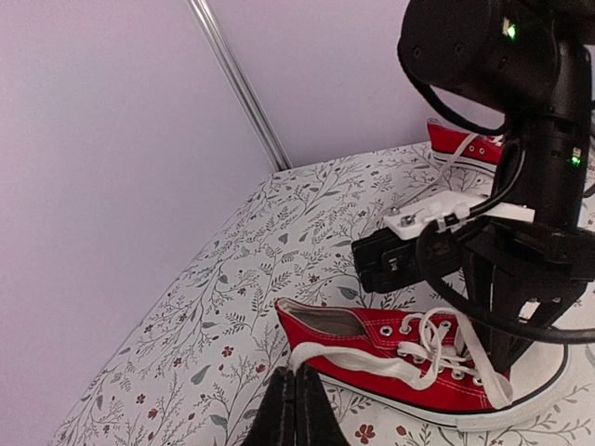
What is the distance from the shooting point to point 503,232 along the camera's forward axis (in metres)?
0.147

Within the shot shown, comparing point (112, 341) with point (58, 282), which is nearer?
point (58, 282)

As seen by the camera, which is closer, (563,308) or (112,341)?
(563,308)

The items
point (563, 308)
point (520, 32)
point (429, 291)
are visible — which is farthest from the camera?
point (429, 291)

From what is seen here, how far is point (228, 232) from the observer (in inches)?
24.85

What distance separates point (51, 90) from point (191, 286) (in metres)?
0.414

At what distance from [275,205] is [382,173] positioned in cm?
22.2

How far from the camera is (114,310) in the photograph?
0.457 metres

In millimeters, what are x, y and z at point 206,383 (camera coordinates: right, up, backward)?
(-101, -189, -322)

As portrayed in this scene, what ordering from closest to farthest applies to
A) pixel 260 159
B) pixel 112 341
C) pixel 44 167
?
pixel 44 167 < pixel 112 341 < pixel 260 159

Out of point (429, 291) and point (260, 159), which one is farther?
point (260, 159)

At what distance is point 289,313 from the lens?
10.55 inches

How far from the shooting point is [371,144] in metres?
0.705

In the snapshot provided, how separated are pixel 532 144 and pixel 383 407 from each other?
0.221m

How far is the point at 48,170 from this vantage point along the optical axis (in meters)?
0.383

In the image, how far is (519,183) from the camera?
13.9 centimetres

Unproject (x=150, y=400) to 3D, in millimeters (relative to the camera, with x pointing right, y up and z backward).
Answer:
(-182, -230, -327)

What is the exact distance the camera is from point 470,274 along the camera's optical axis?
6.79 inches

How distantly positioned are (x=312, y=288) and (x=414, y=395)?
21.2 cm

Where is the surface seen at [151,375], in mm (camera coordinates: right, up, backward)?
(-195, -214, -366)

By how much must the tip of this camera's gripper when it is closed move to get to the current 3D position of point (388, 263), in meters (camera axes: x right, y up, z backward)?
(0.042, 0.031, -0.046)

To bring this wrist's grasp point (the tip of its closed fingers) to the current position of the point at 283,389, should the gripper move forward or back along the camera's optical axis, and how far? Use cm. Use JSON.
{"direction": "back", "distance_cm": 1.7}

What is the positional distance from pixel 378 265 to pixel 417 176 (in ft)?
1.315

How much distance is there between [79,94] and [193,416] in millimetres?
515

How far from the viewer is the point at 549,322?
0.144 m

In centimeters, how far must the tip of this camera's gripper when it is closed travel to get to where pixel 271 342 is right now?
26.4

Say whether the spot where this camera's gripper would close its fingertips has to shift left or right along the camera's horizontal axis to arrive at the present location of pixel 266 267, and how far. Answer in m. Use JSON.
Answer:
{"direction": "left", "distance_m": 0.043}
